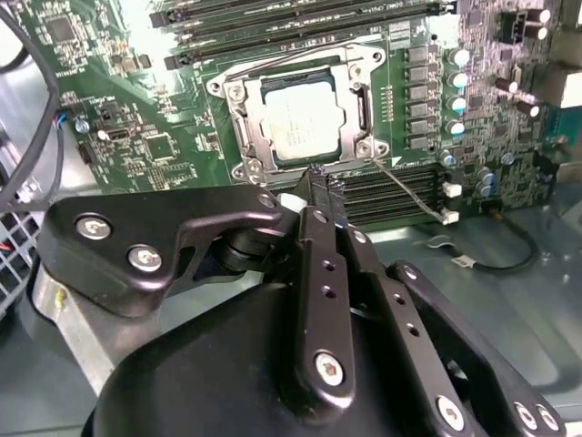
Operator: Give me the depth of the surface at (x=288, y=126). (in millimetres) Number only.
Robot: 214
Operator: What's the straight distance from the surface at (x=288, y=126) over to the surface at (x=487, y=320) in millimetres? Number only.
Robot: 152
Operator: More than 400 mm between the camera and the surface at (x=329, y=40)? True or false?
Robot: false
Operator: The surface at (x=569, y=190) and the surface at (x=487, y=320): which is further from the camera?
Robot: surface at (x=569, y=190)
Operator: What distance is the surface at (x=145, y=278) from the camera at in millimetres? Number only.
Robot: 67
Operator: Identify the one closer to the camera: the surface at (x=205, y=91) or the surface at (x=361, y=385).
Robot: surface at (x=361, y=385)
